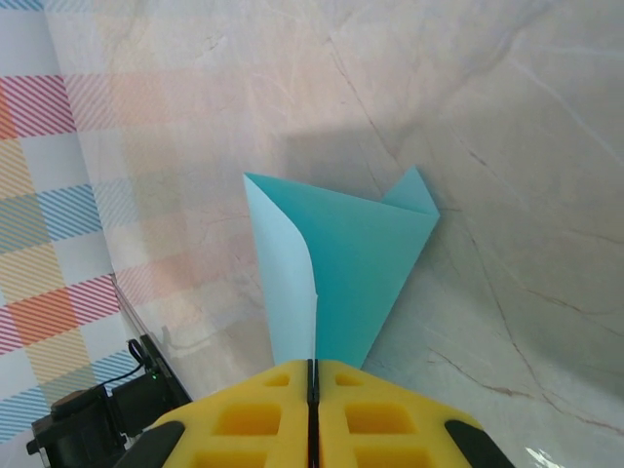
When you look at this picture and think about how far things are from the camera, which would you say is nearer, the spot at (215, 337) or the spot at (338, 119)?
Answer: The nearer one is the spot at (338, 119).
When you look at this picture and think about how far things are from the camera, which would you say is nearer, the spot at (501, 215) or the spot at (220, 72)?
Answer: The nearer one is the spot at (501, 215).
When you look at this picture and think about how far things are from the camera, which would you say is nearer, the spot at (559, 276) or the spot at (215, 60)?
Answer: The nearer one is the spot at (559, 276).
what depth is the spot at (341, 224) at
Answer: Roughly 10.4 cm.
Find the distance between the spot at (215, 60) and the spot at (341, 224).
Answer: I'd say 11.8 cm.
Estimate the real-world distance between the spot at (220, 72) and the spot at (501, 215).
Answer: Close to 14.1 cm.
